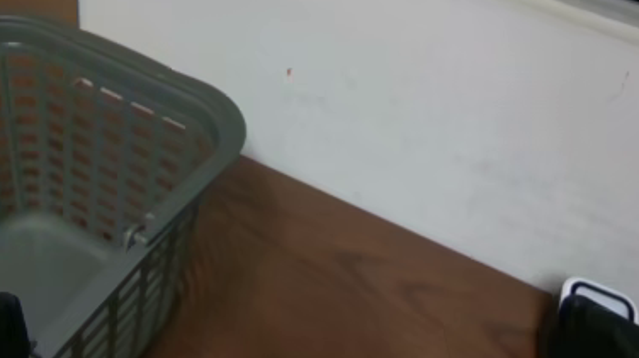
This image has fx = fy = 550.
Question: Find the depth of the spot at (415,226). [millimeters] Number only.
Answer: 790

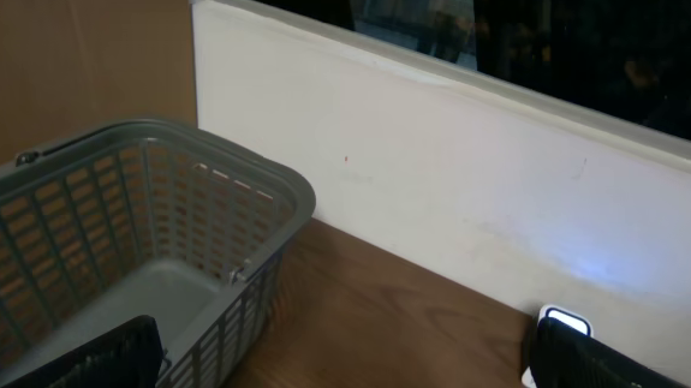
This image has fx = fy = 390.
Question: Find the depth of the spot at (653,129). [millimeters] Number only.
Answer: 545

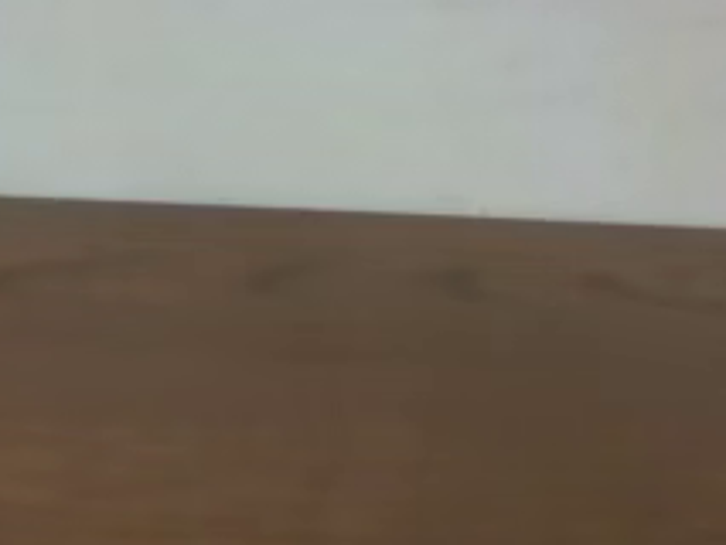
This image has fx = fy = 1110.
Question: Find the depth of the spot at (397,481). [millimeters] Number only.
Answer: 406

